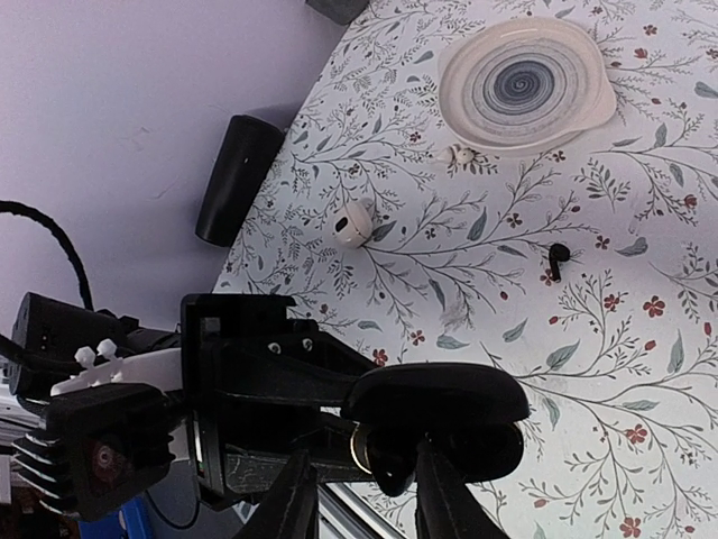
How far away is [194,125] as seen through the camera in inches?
22.10

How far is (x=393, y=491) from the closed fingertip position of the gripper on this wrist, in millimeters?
22

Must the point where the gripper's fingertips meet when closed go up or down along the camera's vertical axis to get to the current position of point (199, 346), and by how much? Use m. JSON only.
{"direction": "up", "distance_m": 0.019}

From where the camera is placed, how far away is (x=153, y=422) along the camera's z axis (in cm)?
10.7

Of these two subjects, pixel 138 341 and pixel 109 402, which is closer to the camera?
pixel 109 402

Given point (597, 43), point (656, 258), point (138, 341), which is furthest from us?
point (597, 43)

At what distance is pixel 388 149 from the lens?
44.7cm

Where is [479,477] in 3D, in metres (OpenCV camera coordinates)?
(0.036, 0.064, 0.101)

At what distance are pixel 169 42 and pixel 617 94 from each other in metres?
0.608

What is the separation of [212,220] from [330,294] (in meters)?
0.273

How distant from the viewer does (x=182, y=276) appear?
2.094ft

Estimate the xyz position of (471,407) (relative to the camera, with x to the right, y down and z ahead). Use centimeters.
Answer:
(3.0, 3.7, 9.5)

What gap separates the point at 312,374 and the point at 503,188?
0.281 metres

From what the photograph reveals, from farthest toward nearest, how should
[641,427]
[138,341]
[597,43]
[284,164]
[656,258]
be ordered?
[284,164], [597,43], [656,258], [641,427], [138,341]

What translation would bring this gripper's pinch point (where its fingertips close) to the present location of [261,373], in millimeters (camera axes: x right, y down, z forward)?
(-37, -14, 40)

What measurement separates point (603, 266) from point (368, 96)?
383mm

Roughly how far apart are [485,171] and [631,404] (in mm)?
250

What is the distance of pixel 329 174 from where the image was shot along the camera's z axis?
500 mm

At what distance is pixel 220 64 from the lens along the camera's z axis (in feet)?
1.800

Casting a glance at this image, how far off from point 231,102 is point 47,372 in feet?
1.850

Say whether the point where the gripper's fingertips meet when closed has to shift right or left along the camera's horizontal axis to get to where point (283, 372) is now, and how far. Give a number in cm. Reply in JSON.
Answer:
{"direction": "left", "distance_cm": 2.9}

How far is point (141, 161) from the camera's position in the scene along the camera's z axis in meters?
0.523

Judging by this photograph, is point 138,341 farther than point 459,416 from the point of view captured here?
Yes

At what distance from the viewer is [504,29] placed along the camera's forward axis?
0.361 m

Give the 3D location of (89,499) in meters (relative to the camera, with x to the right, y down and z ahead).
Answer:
(-0.075, 0.064, 0.074)

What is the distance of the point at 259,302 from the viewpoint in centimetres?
17.5

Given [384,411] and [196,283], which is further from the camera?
[196,283]
